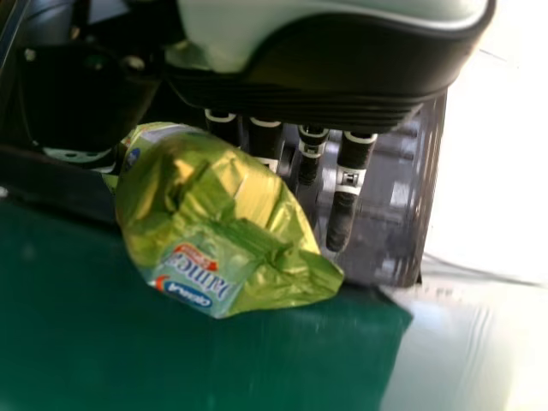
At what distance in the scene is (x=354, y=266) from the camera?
214 mm

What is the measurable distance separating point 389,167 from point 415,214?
0.040 metres

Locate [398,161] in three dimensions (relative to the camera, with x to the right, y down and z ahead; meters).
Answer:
(0.079, -0.017, 0.213)

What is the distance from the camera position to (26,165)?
0.236 m

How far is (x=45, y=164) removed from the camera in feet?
0.778

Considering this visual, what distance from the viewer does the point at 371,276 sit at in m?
0.214

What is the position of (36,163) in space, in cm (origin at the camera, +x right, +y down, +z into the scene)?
(-23.7, -2.0, 23.7)

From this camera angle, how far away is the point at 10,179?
23.5 centimetres

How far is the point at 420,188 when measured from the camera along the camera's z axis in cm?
21.4

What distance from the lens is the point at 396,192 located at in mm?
214

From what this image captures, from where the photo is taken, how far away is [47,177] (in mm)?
237
